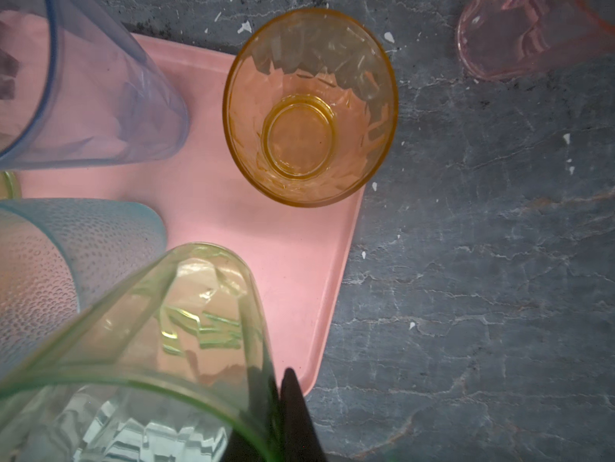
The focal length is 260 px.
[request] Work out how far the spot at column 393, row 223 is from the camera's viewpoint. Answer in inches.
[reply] 9.3 inches
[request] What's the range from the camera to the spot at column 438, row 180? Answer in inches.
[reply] 9.1 inches
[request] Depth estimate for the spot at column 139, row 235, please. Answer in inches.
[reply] 6.6 inches
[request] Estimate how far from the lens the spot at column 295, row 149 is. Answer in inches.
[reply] 8.4 inches
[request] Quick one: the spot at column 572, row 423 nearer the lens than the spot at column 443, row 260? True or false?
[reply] false
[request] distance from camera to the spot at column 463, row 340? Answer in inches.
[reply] 10.3 inches
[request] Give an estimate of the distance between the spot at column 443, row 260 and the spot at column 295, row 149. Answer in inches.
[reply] 6.3 inches
